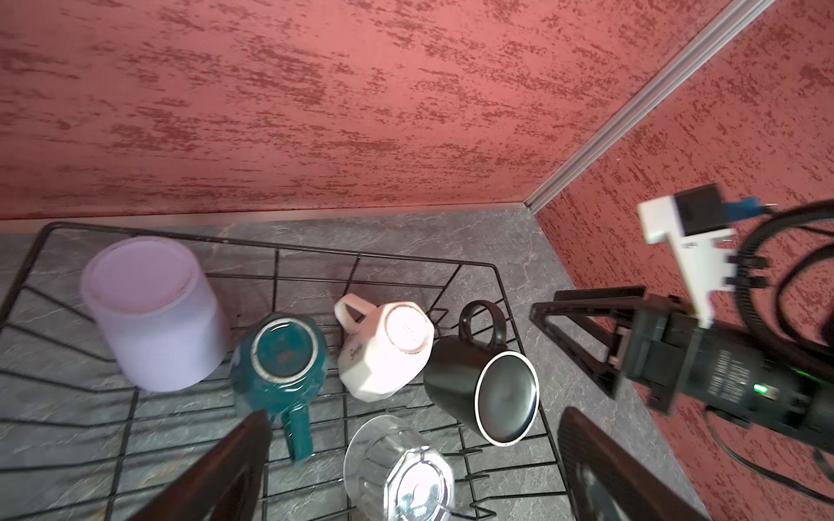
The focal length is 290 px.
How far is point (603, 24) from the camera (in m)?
0.394
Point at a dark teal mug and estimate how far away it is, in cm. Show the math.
Location: (279, 356)
Edges: (229, 377), (318, 392)
Size in pixels = √((318 - 229)² + (392 - 377)²) = 90 px
Real size ≈ 6.9 cm
Distance = focal length × real size / size in pixels = 290 × 6.9 / 90 = 22.2 cm
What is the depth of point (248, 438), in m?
0.083
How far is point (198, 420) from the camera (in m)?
0.290
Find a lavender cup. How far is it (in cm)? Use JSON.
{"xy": [149, 311], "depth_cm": 19.0}
